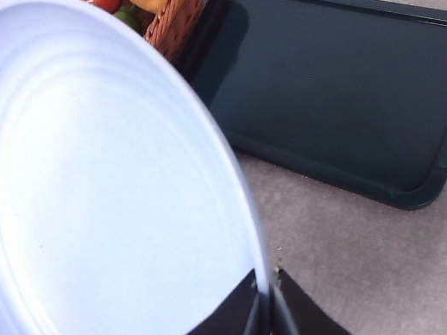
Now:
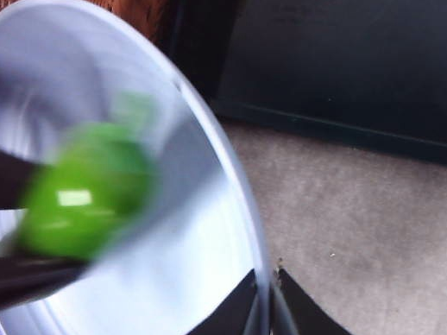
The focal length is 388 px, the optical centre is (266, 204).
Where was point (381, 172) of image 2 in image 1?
[322, 194]
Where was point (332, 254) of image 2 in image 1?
[279, 248]
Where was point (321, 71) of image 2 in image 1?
[290, 121]
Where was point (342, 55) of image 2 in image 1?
[306, 114]
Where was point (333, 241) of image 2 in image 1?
[281, 238]
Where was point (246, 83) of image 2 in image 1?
[233, 118]
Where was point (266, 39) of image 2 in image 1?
[254, 92]
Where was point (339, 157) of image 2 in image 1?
[294, 180]
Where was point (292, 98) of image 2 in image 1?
[267, 135]
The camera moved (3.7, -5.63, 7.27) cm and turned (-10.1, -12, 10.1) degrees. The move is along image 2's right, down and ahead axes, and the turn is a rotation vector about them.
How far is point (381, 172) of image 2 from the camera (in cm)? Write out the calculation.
In image 1: (322, 194)
Lens distortion: small
Without the rotation = (322, 194) rotated by (10.1, 12, -10.1) degrees = (402, 104)
Disparity in y = 104 - 172 = -68 px
Pixels from centre = 104 - 204 = -100 px
Depth = (focal length · move down - pixels from centre · move ahead) / disparity = (388 · (-5.63) - (-100) · 7.27) / (-68) = (-2184.44 - (-727)) / (-68) = -1457.44 / (-68) = 21.4 cm
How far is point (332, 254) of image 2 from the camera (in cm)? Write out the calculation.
In image 1: (279, 248)
Lens distortion: small
Without the rotation = (279, 248) rotated by (10.1, 12, -10.1) degrees = (363, 169)
Disparity in y = 169 - 254 = -85 px
Pixels from centre = 169 - 204 = -35 px
Depth = (focal length · move down - pixels from centre · move ahead) / disparity = (388 · (-5.63) - (-35) · 7.27) / (-85) = (-2184.44 - (-254.45)) / (-85) = -1929.99 / (-85) = 22.7 cm
